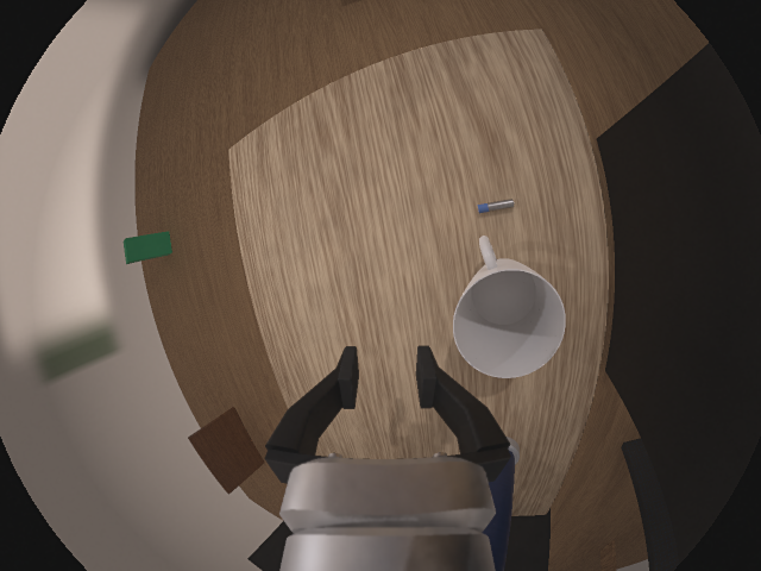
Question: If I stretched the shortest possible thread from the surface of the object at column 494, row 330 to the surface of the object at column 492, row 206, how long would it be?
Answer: 42 millimeters.

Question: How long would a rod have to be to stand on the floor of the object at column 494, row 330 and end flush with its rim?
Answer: 111 millimeters.

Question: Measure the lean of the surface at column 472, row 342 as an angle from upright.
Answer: 3 degrees.

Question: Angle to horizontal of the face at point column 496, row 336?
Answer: 86 degrees.

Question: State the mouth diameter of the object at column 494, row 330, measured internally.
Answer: 97 millimeters.

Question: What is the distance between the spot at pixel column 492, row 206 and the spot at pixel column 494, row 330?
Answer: 148 millimeters.

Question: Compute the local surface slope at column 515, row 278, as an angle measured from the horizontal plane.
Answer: 0 degrees.

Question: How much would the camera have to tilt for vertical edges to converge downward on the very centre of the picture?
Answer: 28 degrees.

